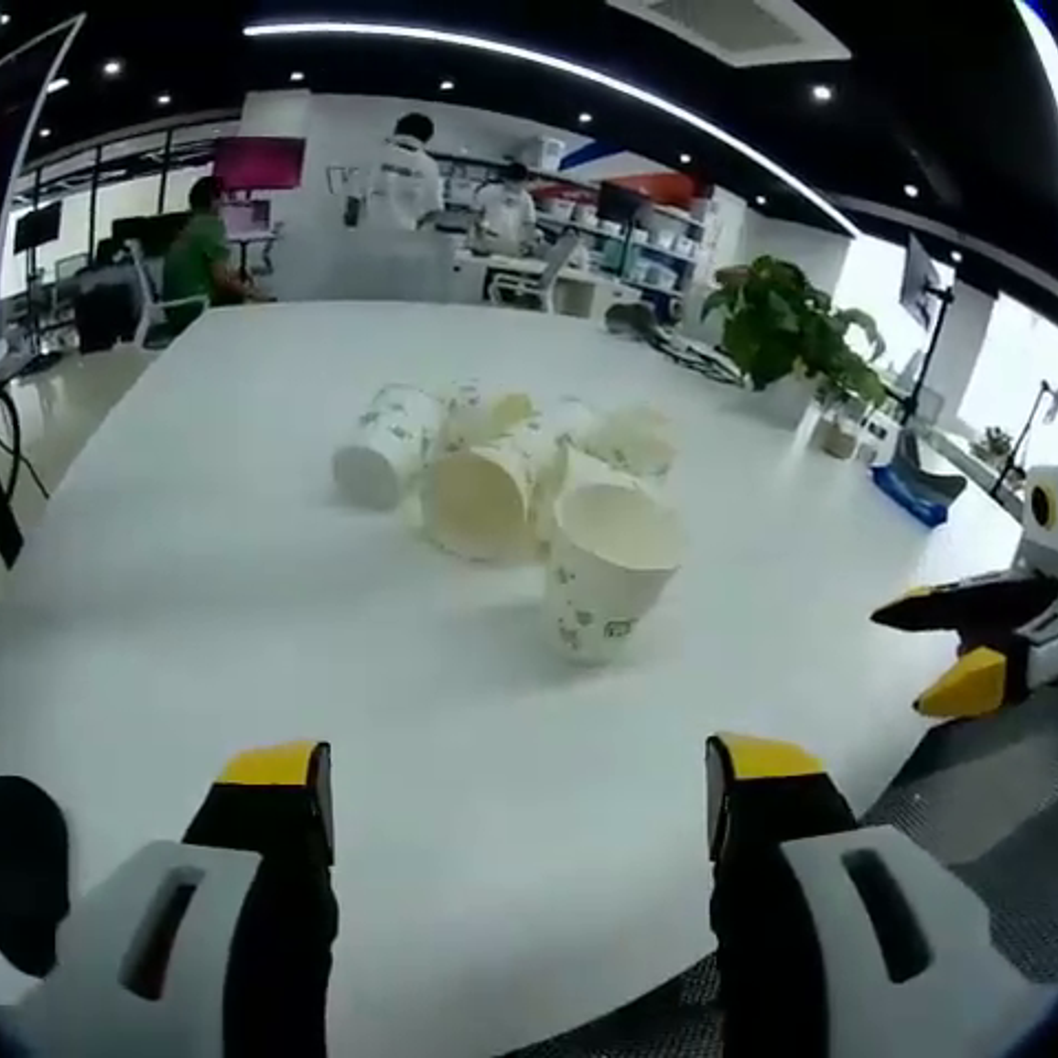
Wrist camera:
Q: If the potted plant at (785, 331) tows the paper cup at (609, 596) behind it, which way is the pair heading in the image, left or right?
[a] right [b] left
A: [a]
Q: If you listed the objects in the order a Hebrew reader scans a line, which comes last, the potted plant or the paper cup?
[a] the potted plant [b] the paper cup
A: [b]
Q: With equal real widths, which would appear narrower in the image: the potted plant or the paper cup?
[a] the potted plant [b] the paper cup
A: [a]
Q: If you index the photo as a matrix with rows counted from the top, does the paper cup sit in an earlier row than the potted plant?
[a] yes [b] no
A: [b]
